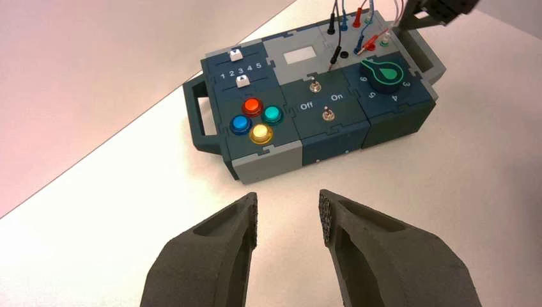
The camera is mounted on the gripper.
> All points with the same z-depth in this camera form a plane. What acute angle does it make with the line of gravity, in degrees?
roughly 64 deg
